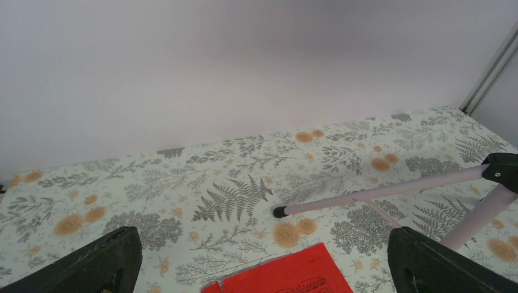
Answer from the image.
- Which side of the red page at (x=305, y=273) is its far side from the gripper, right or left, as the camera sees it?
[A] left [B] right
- [B] right
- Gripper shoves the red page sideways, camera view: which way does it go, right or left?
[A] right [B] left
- [A] right
